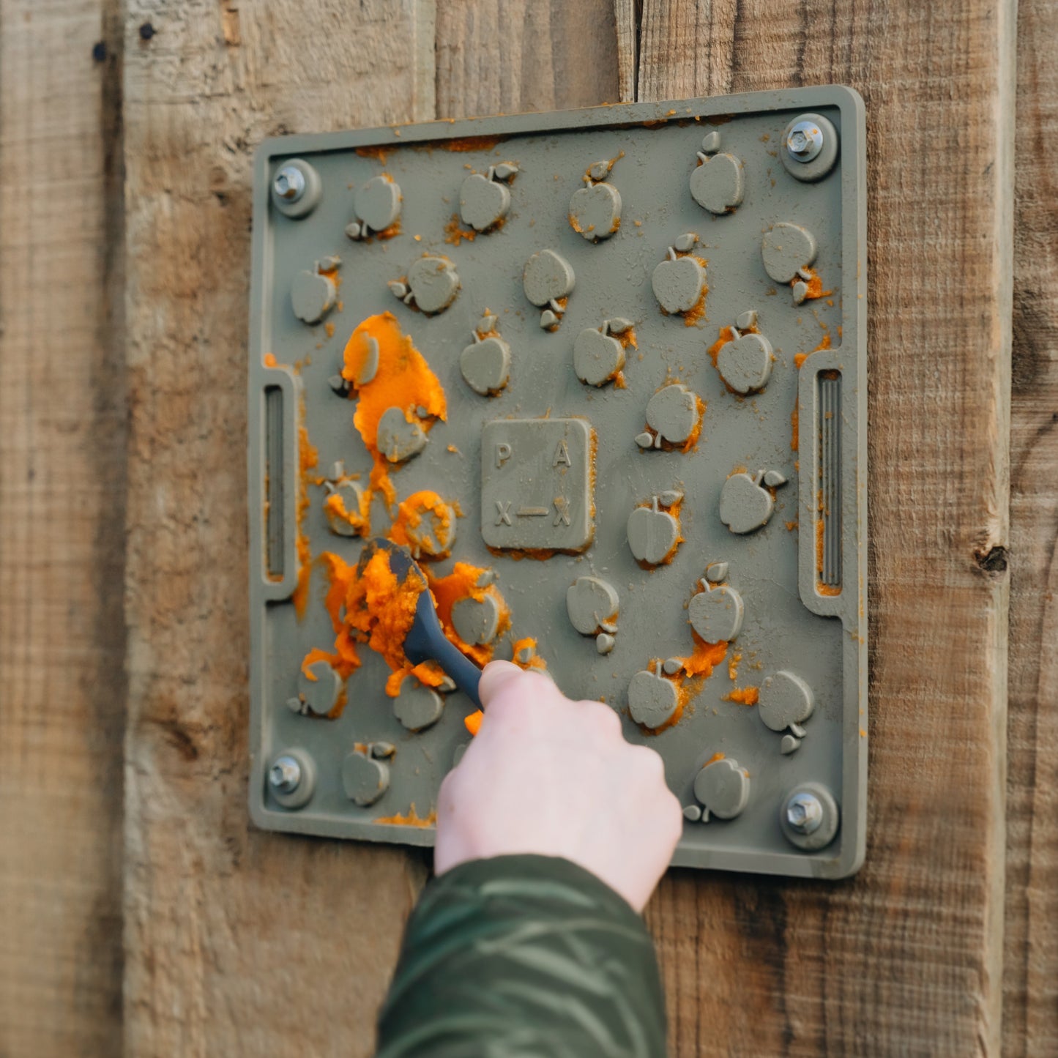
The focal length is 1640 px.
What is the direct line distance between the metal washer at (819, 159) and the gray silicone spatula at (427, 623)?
249mm
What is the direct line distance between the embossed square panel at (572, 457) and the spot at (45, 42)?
347mm
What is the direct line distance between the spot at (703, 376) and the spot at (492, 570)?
122mm
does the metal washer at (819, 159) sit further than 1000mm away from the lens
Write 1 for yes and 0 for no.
0
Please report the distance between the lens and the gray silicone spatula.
694mm
